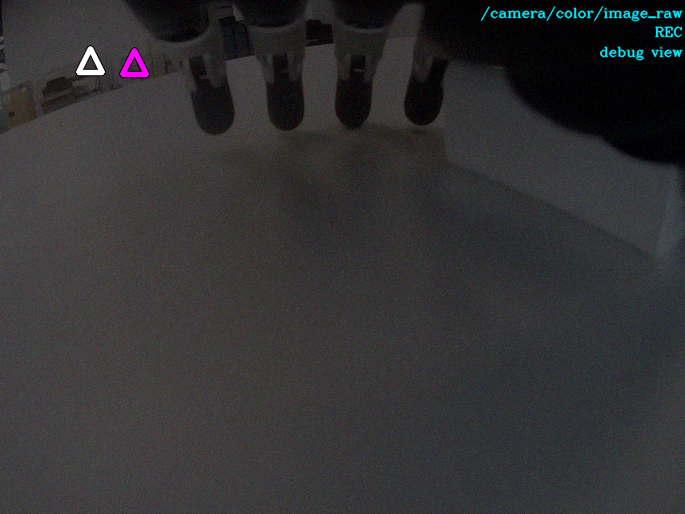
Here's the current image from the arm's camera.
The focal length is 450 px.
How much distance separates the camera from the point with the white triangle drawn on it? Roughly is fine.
13 feet
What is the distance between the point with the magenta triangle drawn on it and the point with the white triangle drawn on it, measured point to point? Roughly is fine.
2 feet
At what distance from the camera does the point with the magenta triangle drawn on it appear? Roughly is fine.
15 feet
